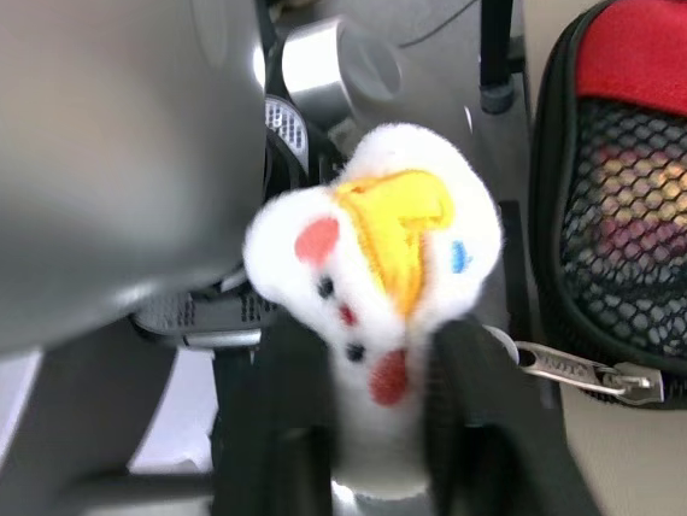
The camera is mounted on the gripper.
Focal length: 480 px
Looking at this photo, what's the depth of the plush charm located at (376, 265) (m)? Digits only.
0.070
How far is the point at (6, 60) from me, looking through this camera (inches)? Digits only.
2.8
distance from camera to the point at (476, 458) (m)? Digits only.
0.063
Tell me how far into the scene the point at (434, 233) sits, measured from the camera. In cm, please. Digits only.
7.4
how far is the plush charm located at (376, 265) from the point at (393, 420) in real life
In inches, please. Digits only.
1.0
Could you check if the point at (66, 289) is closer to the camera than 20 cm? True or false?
true
